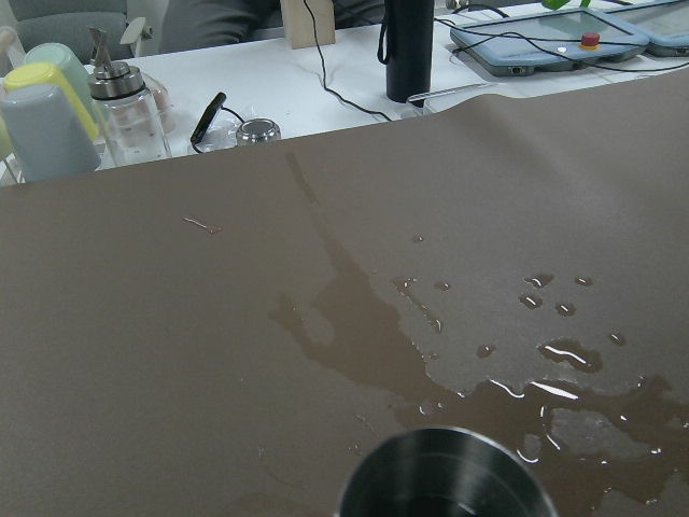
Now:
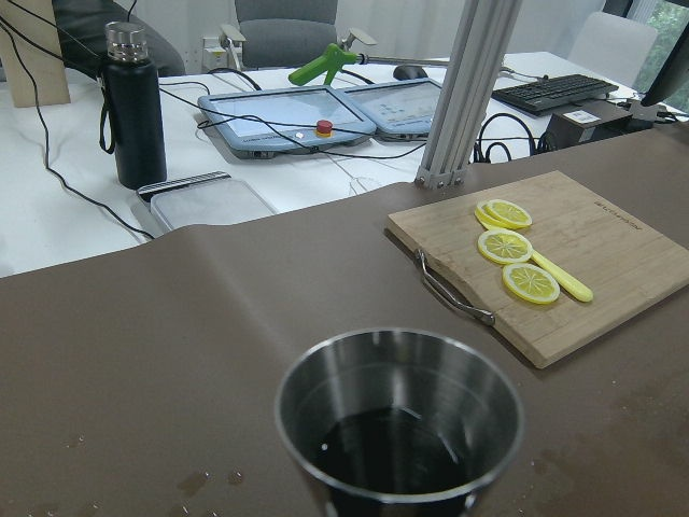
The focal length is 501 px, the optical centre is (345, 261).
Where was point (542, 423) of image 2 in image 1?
out of view
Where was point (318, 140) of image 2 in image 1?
[583, 53]
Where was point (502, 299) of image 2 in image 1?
out of view
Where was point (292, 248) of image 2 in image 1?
[594, 115]
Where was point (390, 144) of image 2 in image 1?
[664, 60]
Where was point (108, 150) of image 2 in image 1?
[384, 60]
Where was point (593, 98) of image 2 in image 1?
out of view
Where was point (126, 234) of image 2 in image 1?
hidden
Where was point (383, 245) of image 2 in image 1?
out of view
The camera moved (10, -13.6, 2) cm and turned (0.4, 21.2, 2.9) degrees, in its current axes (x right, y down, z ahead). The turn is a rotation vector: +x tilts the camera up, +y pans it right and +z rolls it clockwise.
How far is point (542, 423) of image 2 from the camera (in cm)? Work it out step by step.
Match in image 1: out of view, so can't triangulate
Depth by eye ~ 40.9 cm
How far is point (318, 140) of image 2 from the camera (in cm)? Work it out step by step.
Match in image 1: (583, 53)
Lens distortion: small
Without the rotation = (583, 53) rotated by (-0.4, -21.2, -2.9) degrees = (372, 70)
Disparity in y = 70 - 140 = -70 px
Pixels from centre = 70 - 261 = -191 px
Depth = (focal length * move down - pixels from centre * move ahead) / disparity = (501 * (-13.6) - (-191) * 2) / (-70) = (-6813.6 - (-382)) / (-70) = -6431.6 / (-70) = 91.9 cm
